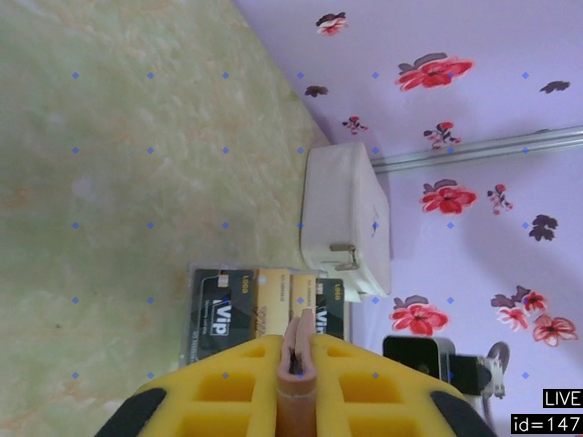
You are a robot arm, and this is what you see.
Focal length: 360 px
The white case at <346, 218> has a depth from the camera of 53.8 centimetres.
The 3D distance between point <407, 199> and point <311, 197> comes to 36.4 centimetres.
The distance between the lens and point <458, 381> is 21.5 centimetres.
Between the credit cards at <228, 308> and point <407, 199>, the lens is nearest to the credit cards at <228, 308>.
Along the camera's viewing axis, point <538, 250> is 71.0 centimetres out.
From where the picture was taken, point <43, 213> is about 21.5 centimetres away.
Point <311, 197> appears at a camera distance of 58.1 centimetres.
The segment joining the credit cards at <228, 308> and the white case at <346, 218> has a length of 27.0 centimetres.
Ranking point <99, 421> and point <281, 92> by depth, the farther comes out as point <281, 92>.
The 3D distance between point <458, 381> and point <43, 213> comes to 27.2 centimetres.
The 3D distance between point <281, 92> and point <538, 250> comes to 59.4 centimetres.
